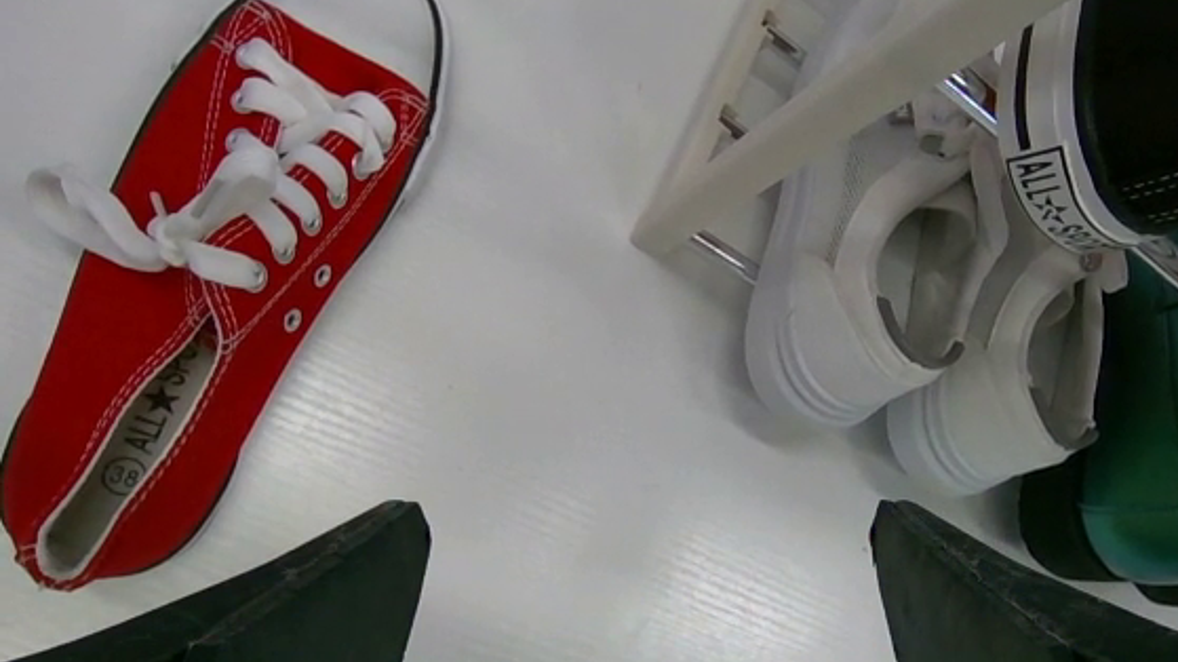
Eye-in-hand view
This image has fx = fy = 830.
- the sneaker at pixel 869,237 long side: 12.8 centimetres
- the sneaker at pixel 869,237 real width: 9.0 centimetres
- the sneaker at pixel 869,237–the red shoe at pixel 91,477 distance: 27.4 centimetres
